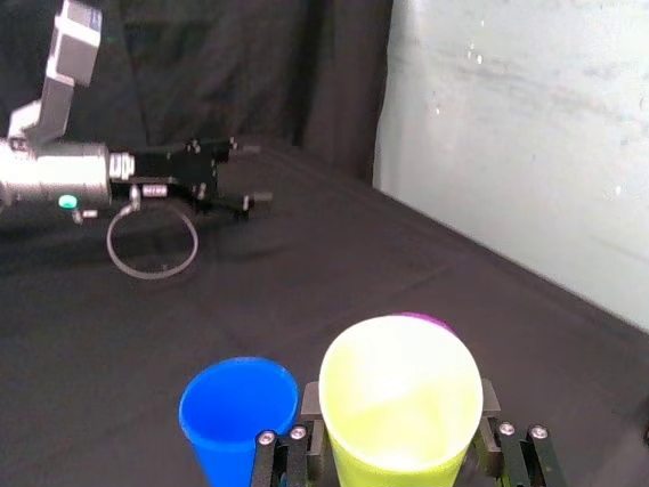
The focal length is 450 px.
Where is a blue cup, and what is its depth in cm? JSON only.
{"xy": [234, 417], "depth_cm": 28.7}
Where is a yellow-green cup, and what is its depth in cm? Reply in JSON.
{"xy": [399, 395], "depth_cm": 18.9}
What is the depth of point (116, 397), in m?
0.34
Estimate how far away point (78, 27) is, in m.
0.31
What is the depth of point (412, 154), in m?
1.02
